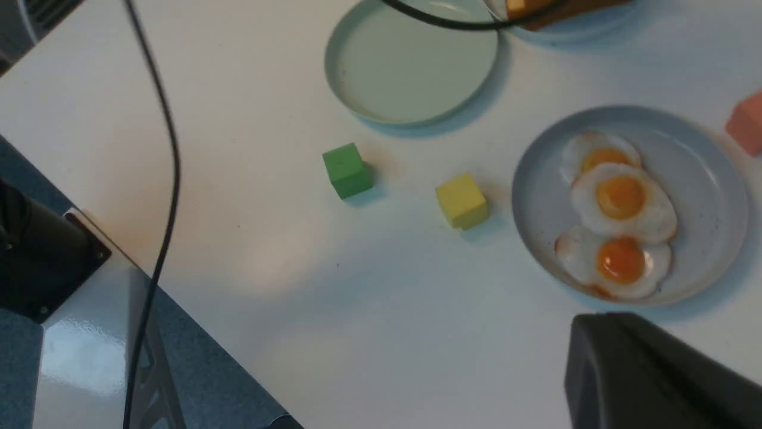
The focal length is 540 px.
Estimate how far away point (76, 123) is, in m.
0.652
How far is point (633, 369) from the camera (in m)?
0.089
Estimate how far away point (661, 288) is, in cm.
43.9
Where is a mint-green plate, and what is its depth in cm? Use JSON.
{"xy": [408, 67], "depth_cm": 58.4}
